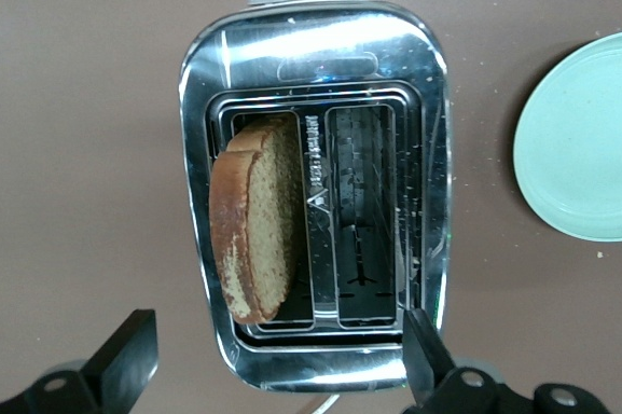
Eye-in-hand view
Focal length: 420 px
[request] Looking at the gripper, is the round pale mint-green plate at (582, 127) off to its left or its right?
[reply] right
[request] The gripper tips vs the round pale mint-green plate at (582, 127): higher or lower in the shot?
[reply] lower
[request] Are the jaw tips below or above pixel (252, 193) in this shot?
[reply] below
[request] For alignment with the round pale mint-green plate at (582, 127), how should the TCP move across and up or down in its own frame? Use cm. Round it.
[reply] 27 right; 7 up
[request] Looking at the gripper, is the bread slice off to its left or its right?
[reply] left
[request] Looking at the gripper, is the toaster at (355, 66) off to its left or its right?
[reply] right
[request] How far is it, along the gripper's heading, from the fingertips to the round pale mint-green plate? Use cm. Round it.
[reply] 24
